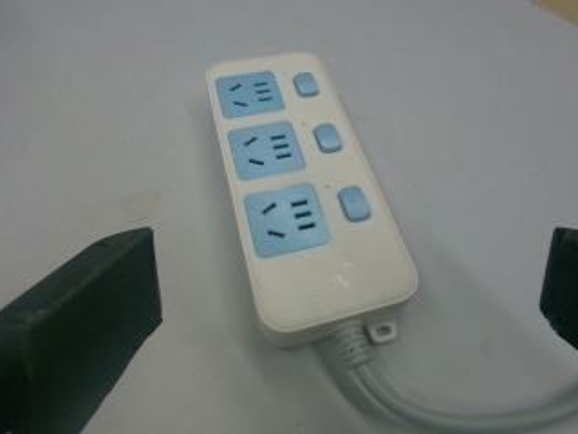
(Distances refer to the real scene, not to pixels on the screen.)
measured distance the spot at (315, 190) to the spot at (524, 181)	13.4 centimetres
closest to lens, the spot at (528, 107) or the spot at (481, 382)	The spot at (481, 382)
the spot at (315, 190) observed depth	18.6 centimetres
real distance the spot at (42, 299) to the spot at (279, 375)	12.6 centimetres
